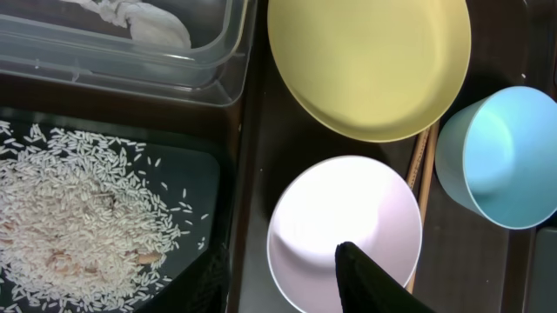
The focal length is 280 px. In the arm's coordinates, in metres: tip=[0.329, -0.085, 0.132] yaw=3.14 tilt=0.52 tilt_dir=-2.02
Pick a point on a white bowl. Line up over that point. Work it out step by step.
White bowl: pixel (346, 203)
Spot straight below the gripper: (238, 199)
Gap right in the image ≈ 0.093 m
Gap up in the image ≈ -0.005 m
Image right, in the arm's axes = (cos(yaw), sin(yaw)) = (cos(3.14), sin(3.14)) = (-1.000, 0.002)
Image up, in the arm's axes = (-sin(yaw), cos(yaw)) = (-0.002, -1.000)
Move = gap right × image right + gap up × image up = 0.093 × (-1.000, 0.002) + (-0.005) × (-0.002, -1.000) = (-0.093, 0.005) m
Goal = tip + move = (0.329, -0.085) + (-0.093, 0.005) = (0.236, -0.080) m
Length of the move = √((-0.093)² + 0.005²) = 0.093 m
Lined up already (within 0.02 m)? 0.093 ≥ 0.02, so no
